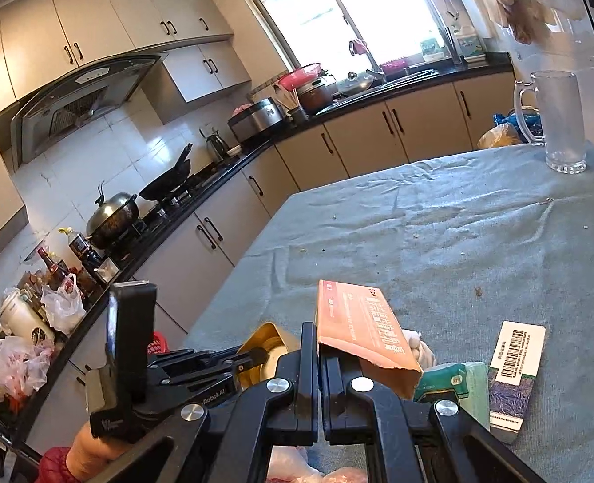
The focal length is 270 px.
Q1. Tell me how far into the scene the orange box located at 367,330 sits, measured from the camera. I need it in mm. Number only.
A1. 105

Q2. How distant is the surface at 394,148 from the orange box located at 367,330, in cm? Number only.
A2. 143.9

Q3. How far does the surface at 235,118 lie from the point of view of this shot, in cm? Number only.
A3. 159.2

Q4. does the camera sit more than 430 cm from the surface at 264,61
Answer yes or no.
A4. no

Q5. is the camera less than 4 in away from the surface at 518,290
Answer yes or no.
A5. no

